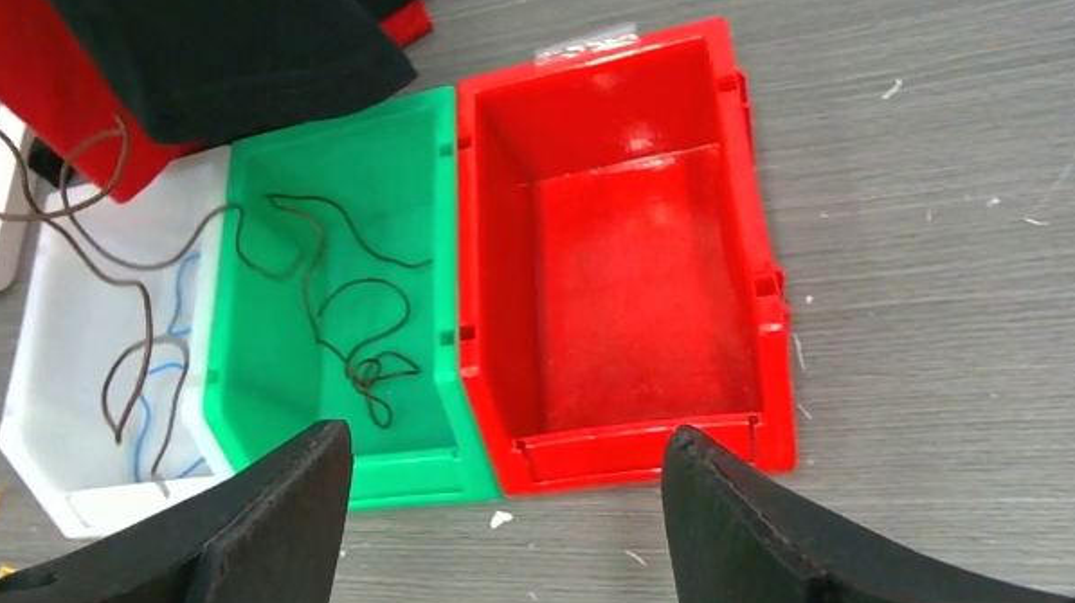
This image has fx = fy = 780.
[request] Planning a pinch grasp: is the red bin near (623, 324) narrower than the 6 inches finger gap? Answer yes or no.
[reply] yes
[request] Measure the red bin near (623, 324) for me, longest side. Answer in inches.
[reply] Approximately 7.1 inches.
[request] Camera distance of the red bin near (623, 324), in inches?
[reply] Estimated at 14.5 inches.
